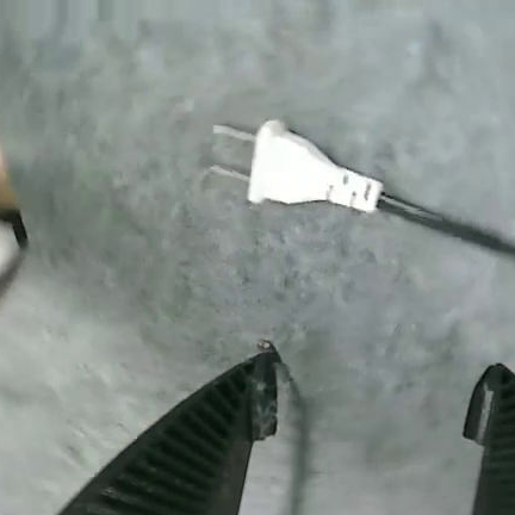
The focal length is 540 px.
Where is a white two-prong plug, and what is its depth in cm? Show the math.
Location: (291, 173)
Edges: (294, 202), (299, 136)
Apparent size = sqrt((299 - 294)^2 + (202 - 136)^2) = 66 px
True size ≈ 2.0 cm
Depth = focal length * true size / apparent size = 540 * 2.0 / 66 = 16.4 cm
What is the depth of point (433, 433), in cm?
19.6
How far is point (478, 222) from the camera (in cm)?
16.1
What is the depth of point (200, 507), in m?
0.09
